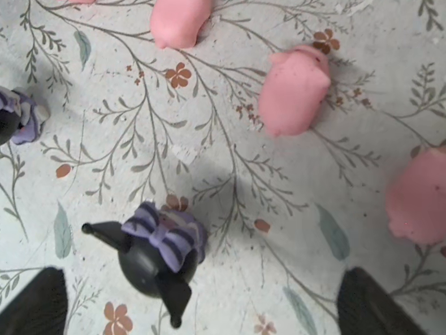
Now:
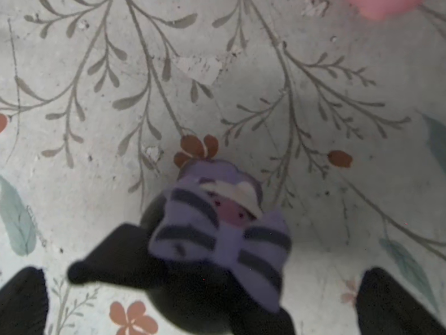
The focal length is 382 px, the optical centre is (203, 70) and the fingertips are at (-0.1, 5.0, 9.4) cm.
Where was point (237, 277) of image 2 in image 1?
[160, 251]
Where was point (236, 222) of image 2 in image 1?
[168, 227]
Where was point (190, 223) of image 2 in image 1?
[143, 218]
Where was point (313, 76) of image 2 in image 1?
[250, 168]
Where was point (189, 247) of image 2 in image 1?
[140, 228]
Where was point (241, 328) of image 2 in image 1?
[164, 290]
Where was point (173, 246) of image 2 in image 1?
[132, 225]
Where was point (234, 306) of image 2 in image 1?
[157, 269]
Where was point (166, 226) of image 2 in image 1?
[131, 218]
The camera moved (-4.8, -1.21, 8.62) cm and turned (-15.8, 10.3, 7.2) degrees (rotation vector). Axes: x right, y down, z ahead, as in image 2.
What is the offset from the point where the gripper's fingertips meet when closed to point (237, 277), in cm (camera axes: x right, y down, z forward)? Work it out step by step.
In image 1: (160, 251)
Lens distortion: small
Without the rotation = (160, 251) rotated by (15.8, -10.3, -7.2) degrees = (111, 146)
Disparity in y = 146 - 277 = -131 px
Pixels from centre = 146 - 70 = 76 px
Depth = (focal length * move down - pixels from centre * move ahead) / disparity = (382 * (-1.21) - 76 * 8.62) / (-131) = (-462.22 - 655.12) / (-131) = -1117.34 / (-131) = 8.5 cm
Right of the camera ≈ 0.8 cm
Down from the camera ≈ 4.3 cm
Offset = (right, down, depth) - fingertips = (0.8, 4.3, 8.5) - (-0.1, 5.0, 9.4) = (0.9, -0.7, -0.9) cm
Between the fingers? maybe
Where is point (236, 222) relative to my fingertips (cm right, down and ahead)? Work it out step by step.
In image 1: (168, 227)
Lens distortion: small
Without the rotation = (168, 227) rotated by (15.8, -10.3, -7.2) degrees = (115, 124)
Disparity in x = 115 - 236 = -121 px
Pixels from centre = 115 - 203 = -88 px
Depth = (focal length * move right - pixels from centre * move ahead) / disparity = (382 * (-4.8) - (-88) * 8.62) / (-121) = (-1833.6 - (-758.56)) / (-121) = -1075.04 / (-121) = 8.9 cm
Right of the camera ≈ 0.8 cm
Down from the camera ≈ 3.3 cm
Offset = (right, down, depth) - fingertips = (0.8, 3.3, 8.9) - (-0.1, 5.0, 9.4) = (0.9, -1.7, -0.5) cm
Between the fingers? no
